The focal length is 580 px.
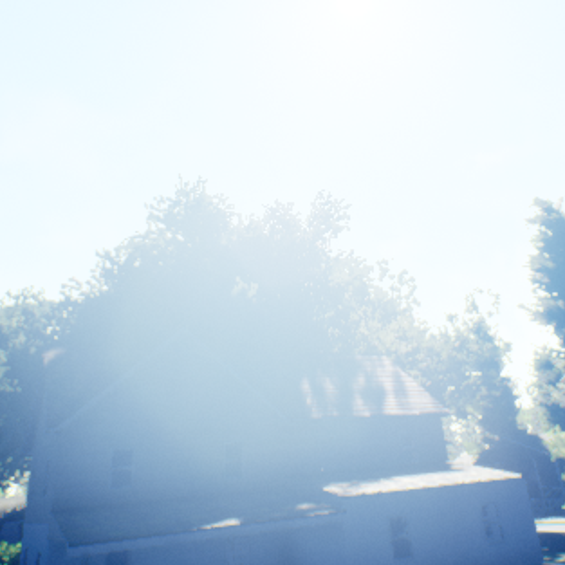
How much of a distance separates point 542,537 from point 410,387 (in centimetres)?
972

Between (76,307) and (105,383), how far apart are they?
1781 cm

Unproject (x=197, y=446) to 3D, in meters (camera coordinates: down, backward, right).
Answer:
(7.13, -27.68, -3.74)

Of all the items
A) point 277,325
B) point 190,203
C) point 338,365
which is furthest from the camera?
point 190,203

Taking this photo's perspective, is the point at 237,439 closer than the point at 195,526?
No

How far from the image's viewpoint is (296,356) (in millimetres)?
36685

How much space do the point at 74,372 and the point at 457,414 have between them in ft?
83.8

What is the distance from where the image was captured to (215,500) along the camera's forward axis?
2589cm

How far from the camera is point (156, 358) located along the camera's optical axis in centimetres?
2800

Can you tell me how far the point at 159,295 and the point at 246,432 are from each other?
19.1m

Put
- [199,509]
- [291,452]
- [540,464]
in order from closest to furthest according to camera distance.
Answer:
[199,509], [291,452], [540,464]

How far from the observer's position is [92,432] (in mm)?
25922

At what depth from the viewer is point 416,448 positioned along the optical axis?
3281 centimetres

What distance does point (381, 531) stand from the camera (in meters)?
24.8

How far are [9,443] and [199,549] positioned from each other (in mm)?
51789

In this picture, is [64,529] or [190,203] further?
[190,203]

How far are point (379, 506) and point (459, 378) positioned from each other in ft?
164

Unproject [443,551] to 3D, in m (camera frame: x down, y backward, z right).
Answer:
(10.80, -25.80, 6.67)

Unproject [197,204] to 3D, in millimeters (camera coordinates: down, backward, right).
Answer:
(-6875, -49905, -7287)

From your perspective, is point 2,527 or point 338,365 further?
point 2,527

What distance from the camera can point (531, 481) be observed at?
64.3m

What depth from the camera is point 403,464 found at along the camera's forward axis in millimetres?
31964

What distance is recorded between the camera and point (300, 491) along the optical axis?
27394 millimetres
